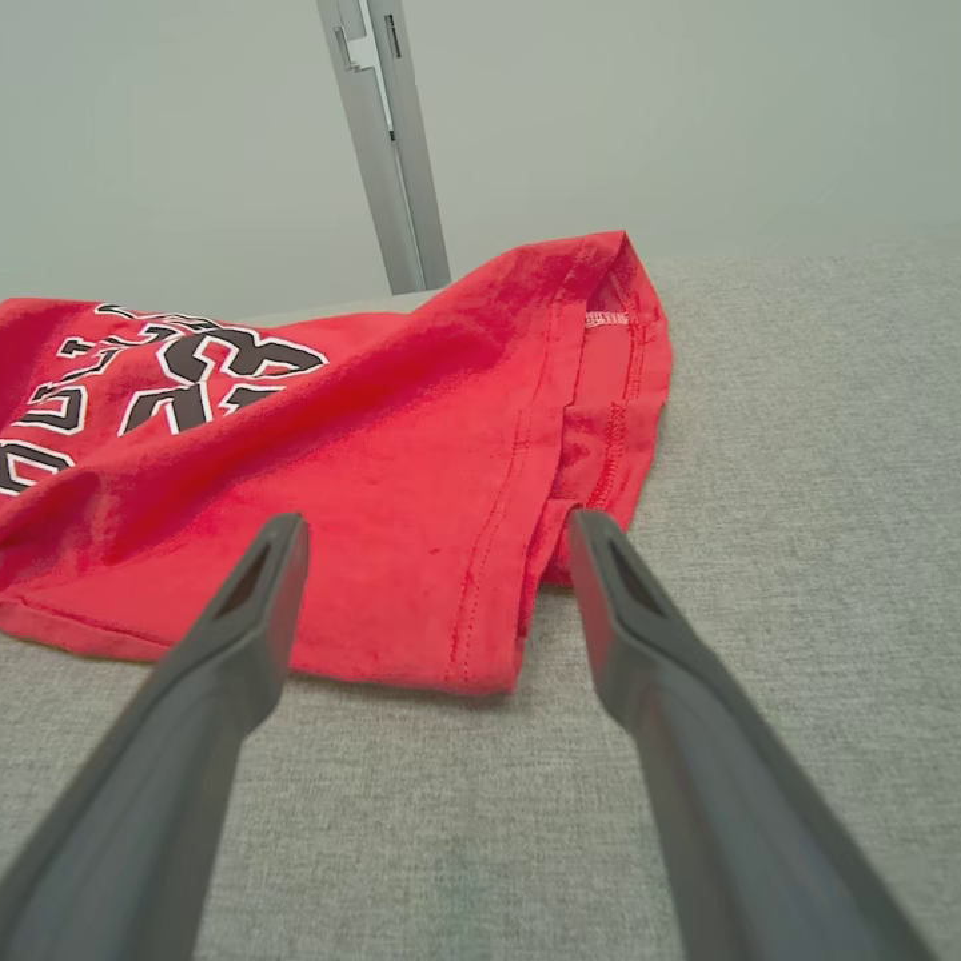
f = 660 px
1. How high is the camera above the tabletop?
~16.3 centimetres.
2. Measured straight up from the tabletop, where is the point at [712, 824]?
~9.5 centimetres.
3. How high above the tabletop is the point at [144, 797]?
~10.6 centimetres.
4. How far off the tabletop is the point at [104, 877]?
~10.8 centimetres.
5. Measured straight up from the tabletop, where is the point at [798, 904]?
~9.7 centimetres.
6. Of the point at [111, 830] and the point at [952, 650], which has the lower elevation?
The point at [952, 650].
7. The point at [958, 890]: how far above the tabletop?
~0.0 centimetres.
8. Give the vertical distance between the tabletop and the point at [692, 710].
~9.3 centimetres.
